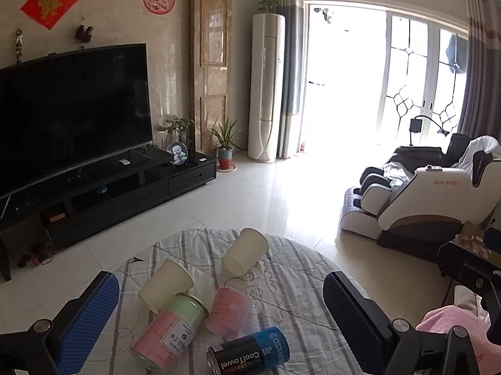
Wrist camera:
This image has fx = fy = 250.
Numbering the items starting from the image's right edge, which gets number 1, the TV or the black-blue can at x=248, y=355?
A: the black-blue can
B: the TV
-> A
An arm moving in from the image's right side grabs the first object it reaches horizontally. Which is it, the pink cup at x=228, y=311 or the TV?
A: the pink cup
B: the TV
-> A
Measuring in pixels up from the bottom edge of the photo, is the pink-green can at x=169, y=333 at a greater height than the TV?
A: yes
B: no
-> B
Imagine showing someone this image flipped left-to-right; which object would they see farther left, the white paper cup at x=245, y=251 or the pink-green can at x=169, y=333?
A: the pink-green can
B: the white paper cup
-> B
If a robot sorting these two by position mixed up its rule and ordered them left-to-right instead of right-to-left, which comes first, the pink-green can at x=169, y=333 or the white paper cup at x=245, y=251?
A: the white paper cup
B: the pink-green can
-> B
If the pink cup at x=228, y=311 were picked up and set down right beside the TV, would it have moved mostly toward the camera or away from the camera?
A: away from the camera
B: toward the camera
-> A
